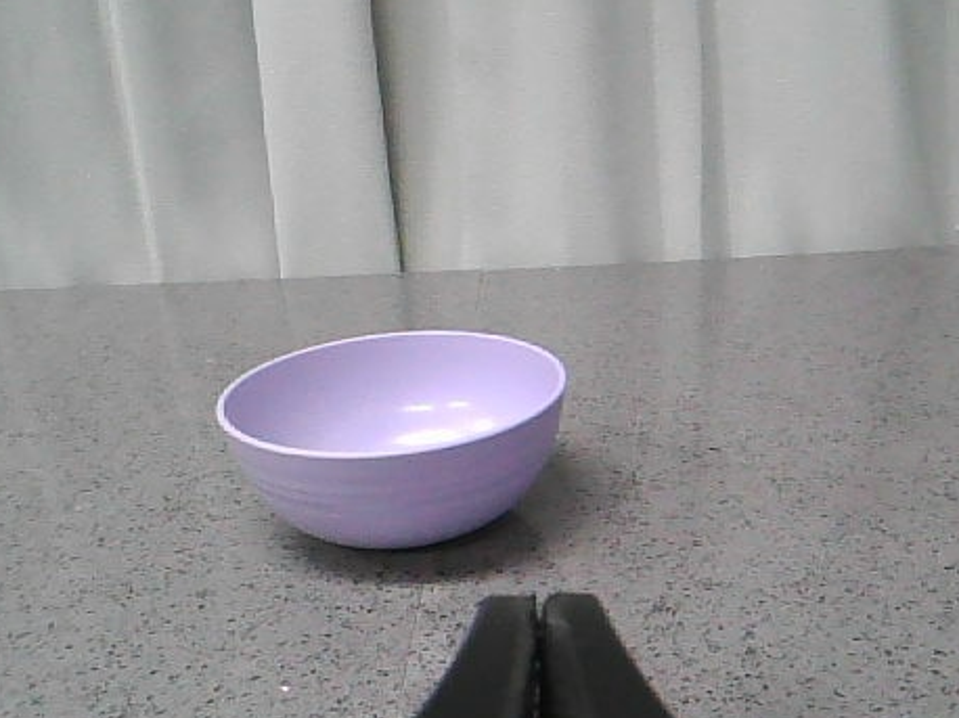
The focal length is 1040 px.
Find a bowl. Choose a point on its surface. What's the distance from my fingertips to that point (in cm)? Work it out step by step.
Where the fingertips would meet: pixel (543, 669), depth ≈ 12.0 cm
Bowl: pixel (367, 467), depth ≈ 34.4 cm
Ahead = object depth − fingertip depth = 34.4 − 12.0 = 22.4 cm
Right of the fingertips ≈ -5.8 cm
Down from the fingertips ≈ -1.1 cm
Straight-line distance = √(ahead² + right² + down²) = √(22.4² + (-5.8)² + (-1.1)²) = 23.2 cm
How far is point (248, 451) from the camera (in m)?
0.362
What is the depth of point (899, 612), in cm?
34.4
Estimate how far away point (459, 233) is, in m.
0.819
